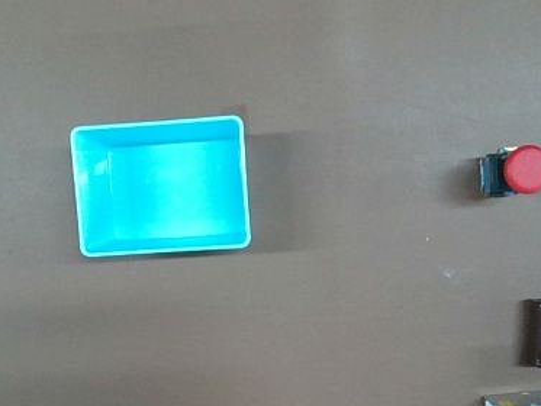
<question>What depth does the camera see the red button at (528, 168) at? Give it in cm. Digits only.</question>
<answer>45.8</answer>
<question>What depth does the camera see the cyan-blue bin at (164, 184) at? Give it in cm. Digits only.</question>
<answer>54.3</answer>
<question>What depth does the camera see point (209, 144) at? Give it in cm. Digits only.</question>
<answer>54.2</answer>
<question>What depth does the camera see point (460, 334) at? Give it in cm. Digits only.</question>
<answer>53.4</answer>
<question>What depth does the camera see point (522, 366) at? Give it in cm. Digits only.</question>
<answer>53.2</answer>
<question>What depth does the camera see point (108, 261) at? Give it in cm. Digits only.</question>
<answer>54.2</answer>
